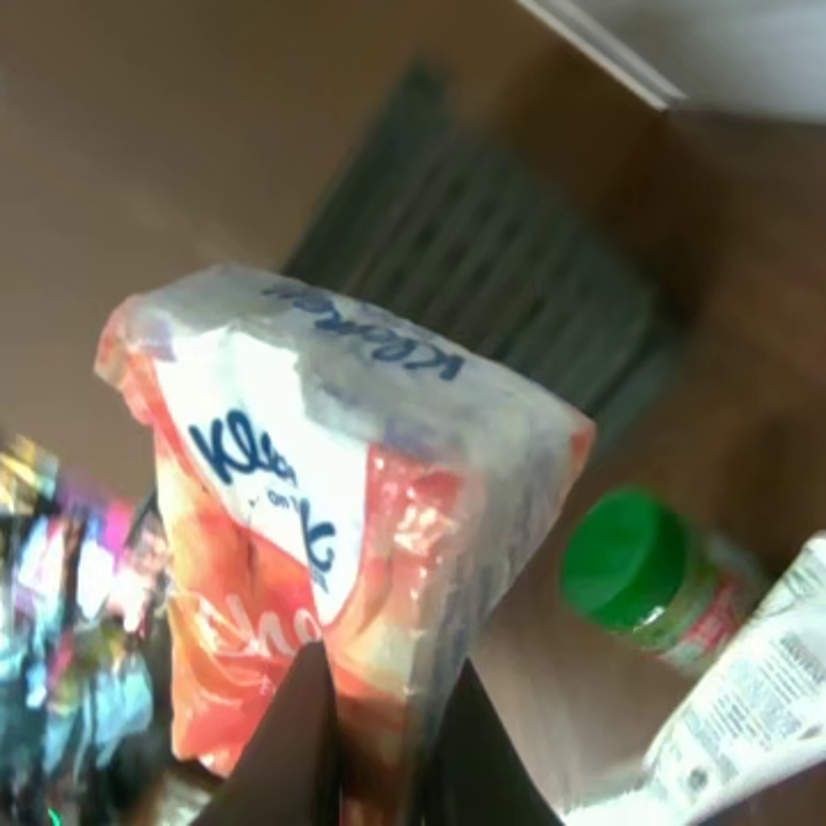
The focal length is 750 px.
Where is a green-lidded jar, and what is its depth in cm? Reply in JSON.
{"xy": [661, 583], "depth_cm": 33.6}
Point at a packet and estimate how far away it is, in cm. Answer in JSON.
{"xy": [370, 460], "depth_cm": 6.8}
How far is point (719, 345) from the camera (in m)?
0.52
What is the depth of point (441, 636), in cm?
6.6
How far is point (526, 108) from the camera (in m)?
0.84
